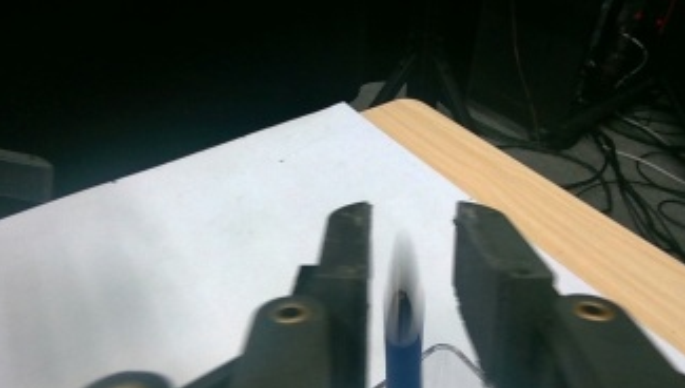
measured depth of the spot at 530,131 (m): 1.54
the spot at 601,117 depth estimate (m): 1.56
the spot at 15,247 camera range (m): 0.36
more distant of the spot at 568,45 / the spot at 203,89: spot at 568,45
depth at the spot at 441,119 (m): 0.51
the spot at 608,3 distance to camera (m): 1.32
